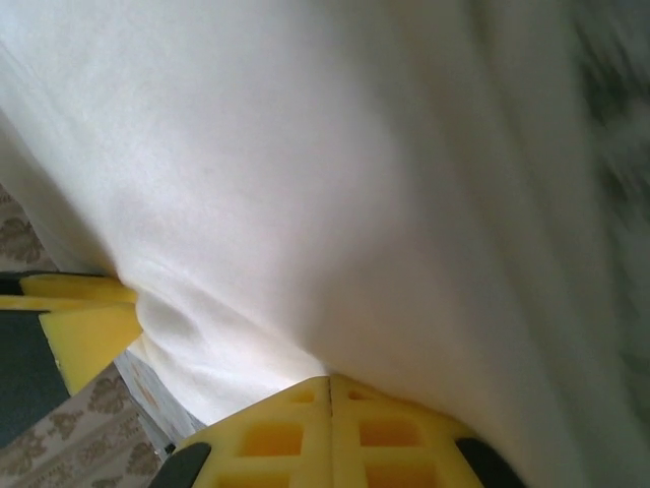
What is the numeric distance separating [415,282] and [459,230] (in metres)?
0.014

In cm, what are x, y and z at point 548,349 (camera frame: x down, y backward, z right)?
(1.6, -6.0, 3.4)

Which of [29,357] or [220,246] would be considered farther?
[29,357]

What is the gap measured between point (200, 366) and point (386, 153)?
0.406 ft

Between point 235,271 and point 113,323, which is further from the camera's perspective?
point 113,323

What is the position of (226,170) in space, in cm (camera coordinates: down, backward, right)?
(-1.7, -9.4, -2.4)

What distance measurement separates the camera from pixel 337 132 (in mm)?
68

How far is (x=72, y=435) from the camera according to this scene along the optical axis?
0.615 m

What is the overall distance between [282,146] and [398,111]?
0.028 m

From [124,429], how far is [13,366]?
0.621m

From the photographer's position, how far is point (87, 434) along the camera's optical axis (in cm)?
62.9

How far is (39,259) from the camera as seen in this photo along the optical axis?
57.6 cm

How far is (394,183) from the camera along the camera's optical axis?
6.4cm

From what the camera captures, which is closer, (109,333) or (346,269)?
(346,269)

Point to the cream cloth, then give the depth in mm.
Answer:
[335, 183], 73 mm

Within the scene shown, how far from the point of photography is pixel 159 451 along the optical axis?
630 mm

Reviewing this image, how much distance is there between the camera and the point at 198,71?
86 mm

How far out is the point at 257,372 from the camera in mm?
123
